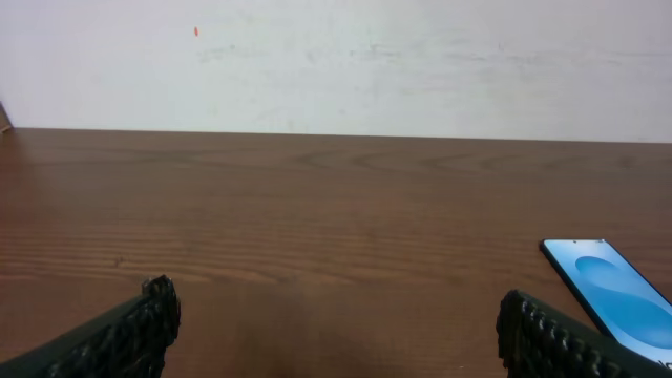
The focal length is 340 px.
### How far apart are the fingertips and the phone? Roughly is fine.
33 centimetres

